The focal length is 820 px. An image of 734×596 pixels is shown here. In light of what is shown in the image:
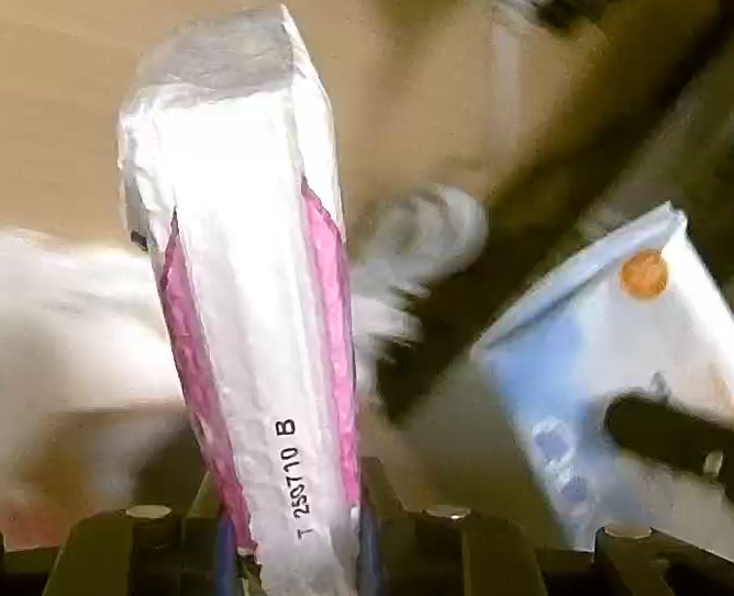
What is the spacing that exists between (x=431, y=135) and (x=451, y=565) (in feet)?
1.329

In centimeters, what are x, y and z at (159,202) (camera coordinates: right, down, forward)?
(-2.2, -1.0, 8.4)

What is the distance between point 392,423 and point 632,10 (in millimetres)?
308

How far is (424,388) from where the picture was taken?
20.15 inches

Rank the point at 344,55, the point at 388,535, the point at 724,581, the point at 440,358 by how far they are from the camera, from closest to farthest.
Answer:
the point at 724,581 < the point at 388,535 < the point at 344,55 < the point at 440,358

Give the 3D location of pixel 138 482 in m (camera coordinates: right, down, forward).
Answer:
(-0.103, 0.085, 0.357)

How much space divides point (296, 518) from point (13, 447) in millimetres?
269

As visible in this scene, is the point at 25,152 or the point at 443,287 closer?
the point at 25,152

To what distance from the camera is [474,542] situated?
0.315 ft

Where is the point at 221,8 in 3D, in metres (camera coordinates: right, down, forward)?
(-0.063, -0.129, 0.344)

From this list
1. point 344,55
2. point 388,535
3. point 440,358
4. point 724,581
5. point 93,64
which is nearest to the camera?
point 724,581

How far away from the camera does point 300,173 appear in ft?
0.278

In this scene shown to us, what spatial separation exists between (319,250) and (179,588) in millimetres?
46

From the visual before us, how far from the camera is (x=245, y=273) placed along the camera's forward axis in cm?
8.8

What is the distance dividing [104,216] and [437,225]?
182 mm

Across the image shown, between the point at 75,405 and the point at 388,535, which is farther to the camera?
the point at 75,405

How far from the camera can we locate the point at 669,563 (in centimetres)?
8.5

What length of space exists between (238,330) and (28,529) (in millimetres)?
262

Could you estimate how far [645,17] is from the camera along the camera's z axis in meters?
0.489

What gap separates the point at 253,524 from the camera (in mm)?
106

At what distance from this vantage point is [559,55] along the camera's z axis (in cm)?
48.4

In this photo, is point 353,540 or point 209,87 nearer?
point 209,87

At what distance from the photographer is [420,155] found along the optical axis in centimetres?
49.1
